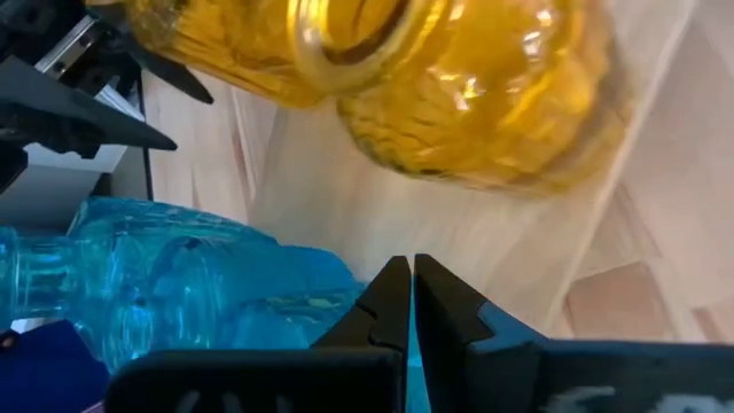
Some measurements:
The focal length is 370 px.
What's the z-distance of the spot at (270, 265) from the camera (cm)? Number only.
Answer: 16.0
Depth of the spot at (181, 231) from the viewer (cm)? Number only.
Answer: 17.1
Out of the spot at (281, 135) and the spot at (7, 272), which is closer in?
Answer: spot at (7, 272)
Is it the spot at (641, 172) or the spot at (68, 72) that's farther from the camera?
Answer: spot at (68, 72)
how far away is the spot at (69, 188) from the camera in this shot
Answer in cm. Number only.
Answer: 347.1
